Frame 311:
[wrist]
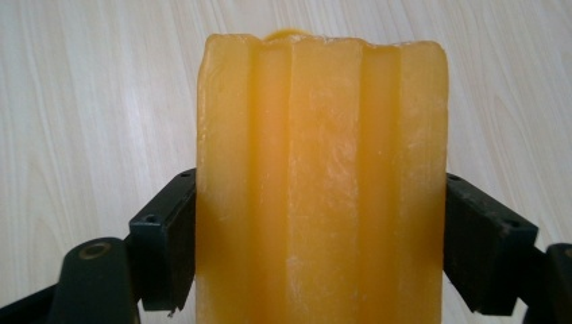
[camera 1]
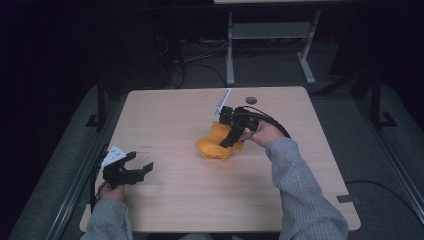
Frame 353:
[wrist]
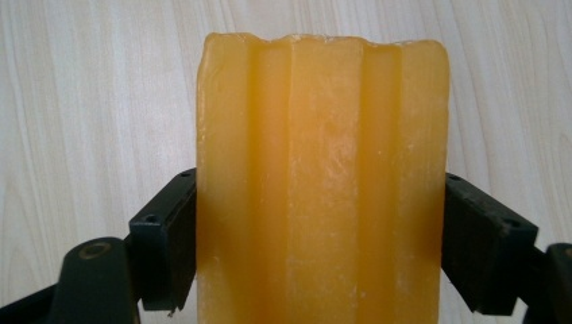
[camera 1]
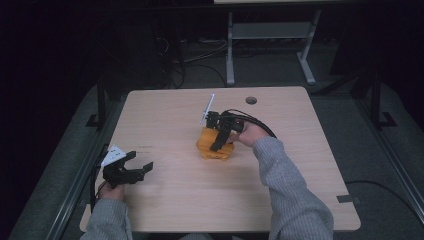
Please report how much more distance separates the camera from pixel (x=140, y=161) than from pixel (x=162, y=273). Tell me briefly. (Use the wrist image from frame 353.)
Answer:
Roughly 120 mm.
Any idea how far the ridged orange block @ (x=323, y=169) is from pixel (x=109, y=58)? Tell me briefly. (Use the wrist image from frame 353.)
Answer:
~183 mm
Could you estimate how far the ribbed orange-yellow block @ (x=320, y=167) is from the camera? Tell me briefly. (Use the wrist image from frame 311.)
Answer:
Somewhere near 76 mm.
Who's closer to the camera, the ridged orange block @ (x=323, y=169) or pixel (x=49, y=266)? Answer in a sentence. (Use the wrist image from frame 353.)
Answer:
The ridged orange block @ (x=323, y=169) is closer.
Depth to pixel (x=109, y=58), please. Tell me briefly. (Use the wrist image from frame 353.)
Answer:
Depth: 191 mm.
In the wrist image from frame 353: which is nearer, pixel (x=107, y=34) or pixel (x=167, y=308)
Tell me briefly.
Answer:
pixel (x=167, y=308)
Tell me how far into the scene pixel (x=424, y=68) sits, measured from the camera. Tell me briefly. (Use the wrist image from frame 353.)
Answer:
77 mm.
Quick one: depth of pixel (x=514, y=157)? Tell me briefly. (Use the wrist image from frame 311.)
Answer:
Approximately 229 mm.
